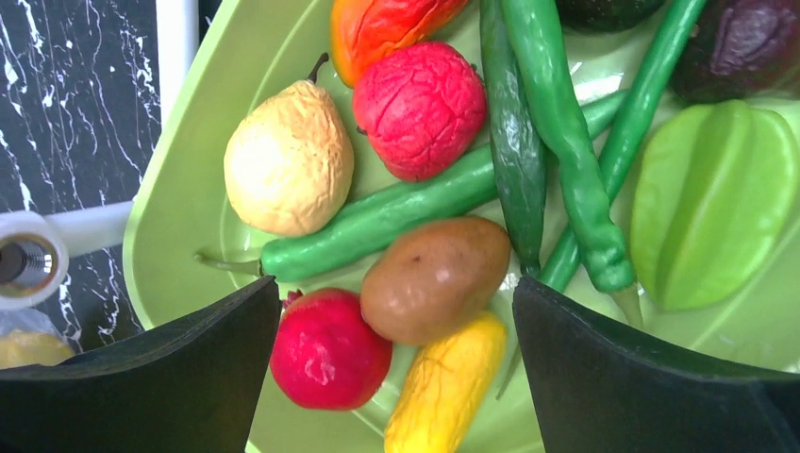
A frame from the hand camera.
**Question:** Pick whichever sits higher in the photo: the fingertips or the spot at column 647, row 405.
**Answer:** The fingertips

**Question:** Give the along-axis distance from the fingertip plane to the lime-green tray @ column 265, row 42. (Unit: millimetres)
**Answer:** 135 mm

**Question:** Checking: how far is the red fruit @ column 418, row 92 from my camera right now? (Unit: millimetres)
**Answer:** 187 mm

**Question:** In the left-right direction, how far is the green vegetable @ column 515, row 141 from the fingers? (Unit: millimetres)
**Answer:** Right: 58 mm

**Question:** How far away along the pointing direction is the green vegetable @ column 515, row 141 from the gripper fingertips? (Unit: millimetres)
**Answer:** 76 mm

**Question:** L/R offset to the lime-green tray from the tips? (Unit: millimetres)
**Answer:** Left: 68 mm

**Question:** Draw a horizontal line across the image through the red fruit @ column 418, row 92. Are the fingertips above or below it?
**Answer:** Below

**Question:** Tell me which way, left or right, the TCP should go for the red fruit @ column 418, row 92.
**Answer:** Right

